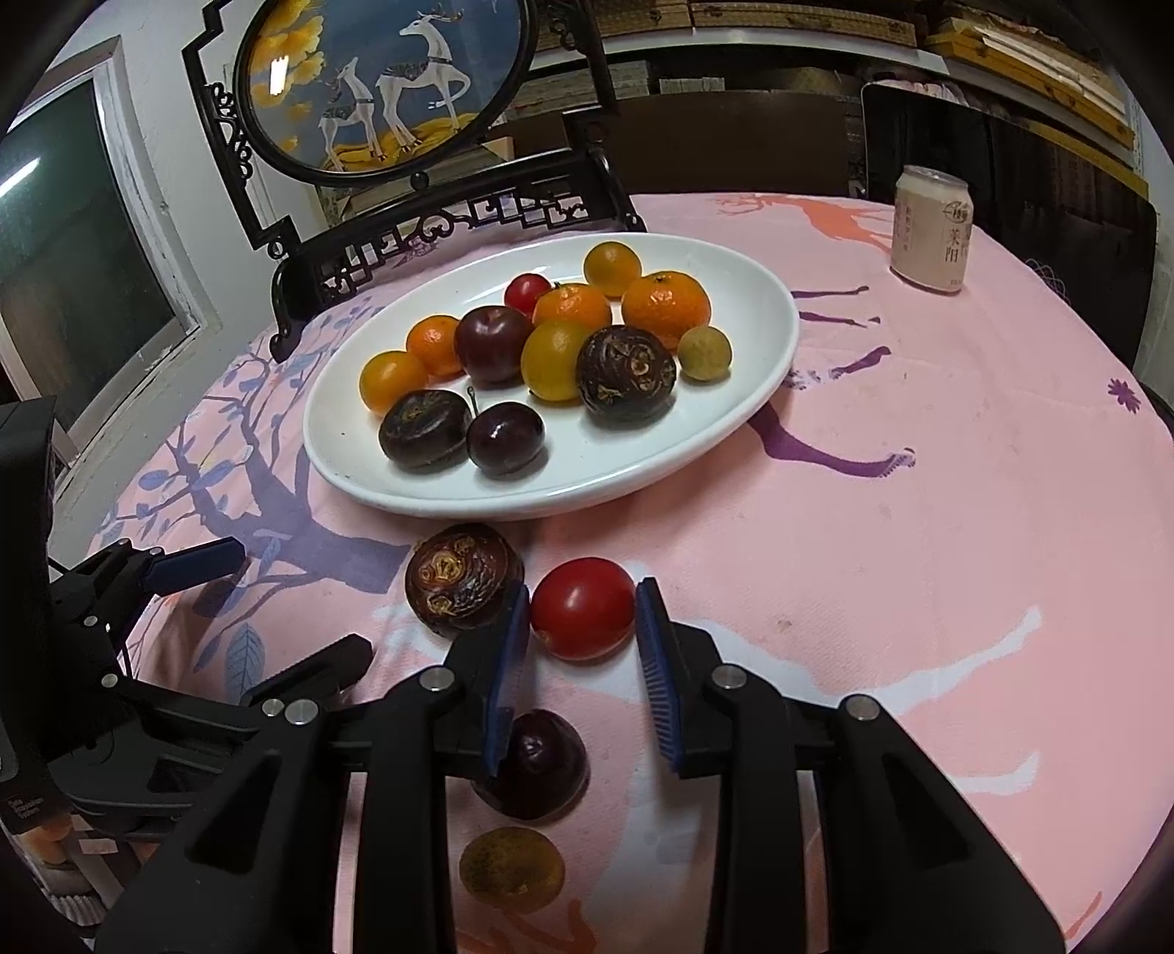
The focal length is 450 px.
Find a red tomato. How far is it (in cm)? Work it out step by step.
Position in the image: (585, 604)
Edges: (582, 558), (582, 660)
Size in the image = 660 - 558 = 102 px
Actual size ~ 2.9 cm
Distance from the camera = focal length * actual size / size in the image = 450 * 2.9 / 102 = 12.8 cm
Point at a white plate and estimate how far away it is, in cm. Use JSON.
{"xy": [340, 452], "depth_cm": 18.8}
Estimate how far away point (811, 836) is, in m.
0.079
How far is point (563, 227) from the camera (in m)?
0.415
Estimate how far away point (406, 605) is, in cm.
15.5
